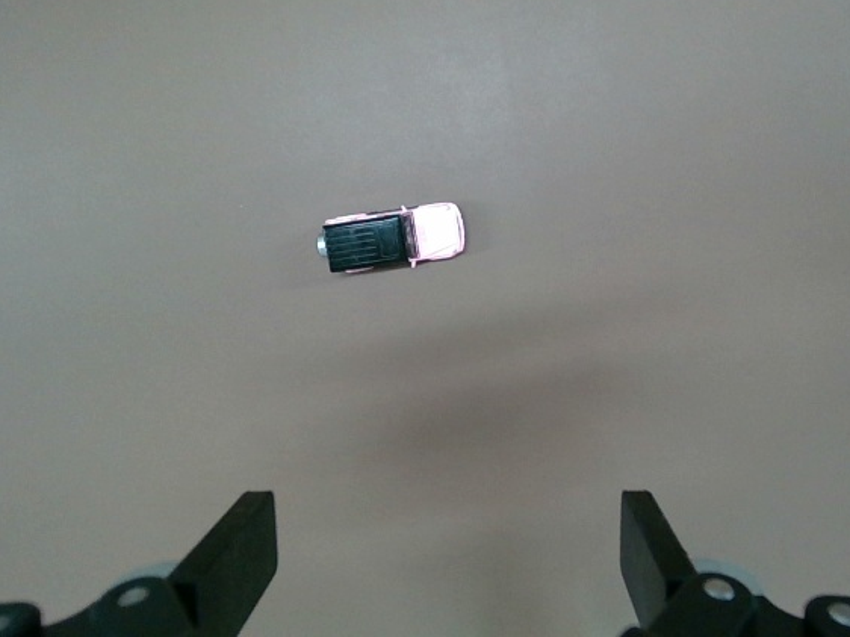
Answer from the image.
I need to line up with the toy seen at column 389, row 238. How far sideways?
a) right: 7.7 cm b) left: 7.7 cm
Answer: b
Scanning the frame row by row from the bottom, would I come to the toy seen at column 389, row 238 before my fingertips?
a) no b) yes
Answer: a
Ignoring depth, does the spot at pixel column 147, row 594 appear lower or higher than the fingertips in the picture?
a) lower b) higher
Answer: a
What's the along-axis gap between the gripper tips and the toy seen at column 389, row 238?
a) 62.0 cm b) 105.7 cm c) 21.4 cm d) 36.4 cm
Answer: d
